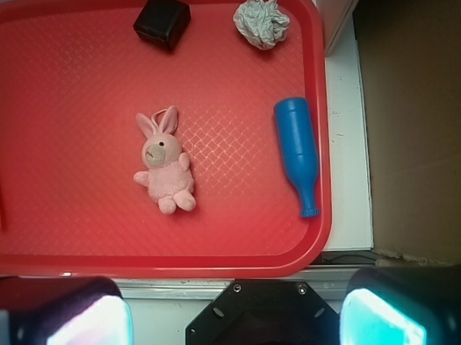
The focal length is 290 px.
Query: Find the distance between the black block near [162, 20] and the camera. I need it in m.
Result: 0.279 meters or so.
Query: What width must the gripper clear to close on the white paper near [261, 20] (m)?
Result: The white paper near [261, 20]: about 0.051 meters.
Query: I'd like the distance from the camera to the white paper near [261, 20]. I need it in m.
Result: Close to 0.268 meters.
